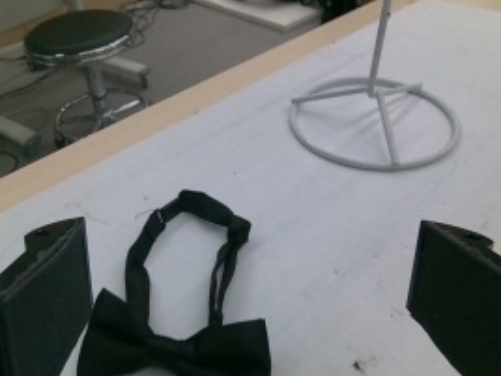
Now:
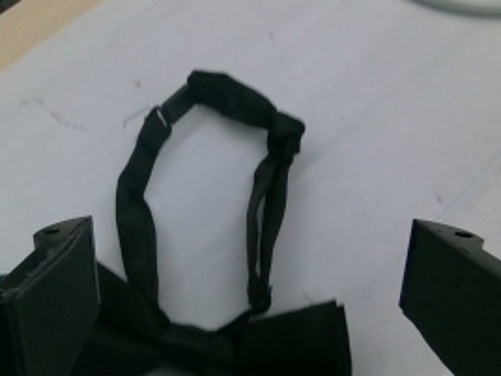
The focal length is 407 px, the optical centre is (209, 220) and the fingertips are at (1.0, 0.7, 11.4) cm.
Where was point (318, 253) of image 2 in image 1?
[256, 301]
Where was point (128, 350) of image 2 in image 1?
[124, 351]
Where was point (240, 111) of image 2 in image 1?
[211, 215]
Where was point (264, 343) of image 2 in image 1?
[215, 342]
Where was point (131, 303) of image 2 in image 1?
[129, 319]
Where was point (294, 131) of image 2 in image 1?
[244, 227]
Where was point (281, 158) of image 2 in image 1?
[235, 241]
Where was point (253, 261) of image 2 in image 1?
[213, 301]
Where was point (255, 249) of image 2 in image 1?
[214, 295]
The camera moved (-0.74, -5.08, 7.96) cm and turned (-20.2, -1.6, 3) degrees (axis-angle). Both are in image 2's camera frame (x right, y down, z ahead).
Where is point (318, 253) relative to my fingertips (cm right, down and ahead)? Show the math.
In image 1: (256, 301)
Lens distortion: small
With the camera's turn undone = (256, 301) rotated by (20.2, 1.6, -3) degrees = (268, 153)
Parallax in y = 153 - 253 = -100 px
Pixels from centre = 153 - 220 = -67 px
Depth = (focal length * move down - pixels from centre * move ahead) / parallax = (407 * (-5.08) - (-67) * 7.96) / (-100) = (-2067.56 - (-533.32)) / (-100) = -1534.24 / (-100) = 15.3 cm
Right of the camera = (x - centre x) * depth / focal length = (318 - 209) * 15.3 / 407 = 4.1 cm
Down from the camera = (y - centre y) * depth / focal length = (253 - 220) * 15.3 / 407 = 1.2 cm
Offset = (right, down, depth) - fingertips = (4.1, 1.2, 15.3) - (1.0, 0.7, 11.4) = (3.1, 0.5, 3.9) cm
Between the fingers? no
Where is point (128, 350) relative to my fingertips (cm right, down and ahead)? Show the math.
In image 1: (124, 351)
Lens distortion: small
With the camera's turn undone = (124, 351) rotated by (20.2, 1.6, -3) degrees = (143, 207)
Parallax in y = 207 - 350 = -143 px
Pixels from centre = 207 - 220 = -13 px
Depth = (focal length * move down - pixels from centre * move ahead) / parallax = (407 * (-5.08) - (-13) * 7.96) / (-143) = (-2067.56 - (-103.48)) / (-143) = -1964.08 / (-143) = 13.7 cm
Right of the camera = (x - centre x) * depth / focal length = (128 - 209) * 13.7 / 407 = -2.7 cm
Down from the camera = (y - centre y) * depth / focal length = (350 - 220) * 13.7 / 407 = 4.4 cm
Offset = (right, down, depth) - fingertips = (-2.7, 4.4, 13.7) - (1.0, 0.7, 11.4) = (-3.7, 3.7, 2.3) cm
Between the fingers? no
